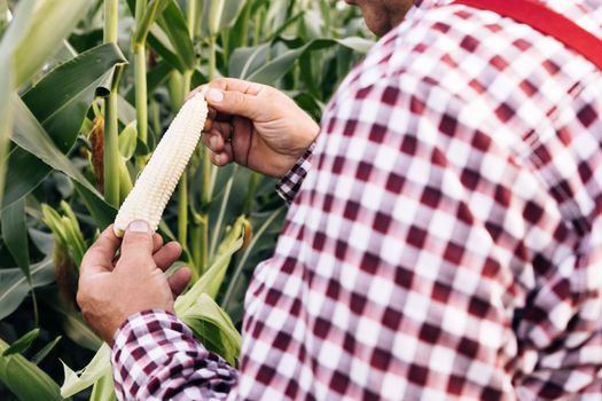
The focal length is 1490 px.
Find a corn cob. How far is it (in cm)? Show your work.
Location: (164, 167)
Edge pixels: (119, 236), (204, 95)
Span in the image = √((204 - 119)² + (236 - 95)²) = 165 px
Physical span ≈ 18.5 cm
Depth = focal length · physical span / span in the image = 1490 · 18.5 / 165 = 167.1 cm
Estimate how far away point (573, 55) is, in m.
1.328
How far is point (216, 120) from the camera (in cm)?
185.2
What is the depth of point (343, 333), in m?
1.316
